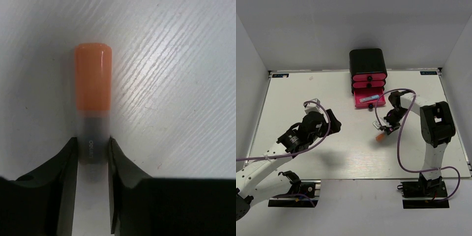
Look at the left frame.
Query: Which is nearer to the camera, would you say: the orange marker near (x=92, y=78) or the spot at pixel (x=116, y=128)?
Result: The orange marker near (x=92, y=78)
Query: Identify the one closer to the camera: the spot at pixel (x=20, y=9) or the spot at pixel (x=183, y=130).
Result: The spot at pixel (x=20, y=9)
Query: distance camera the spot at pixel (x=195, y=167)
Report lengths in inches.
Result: 6.4 inches
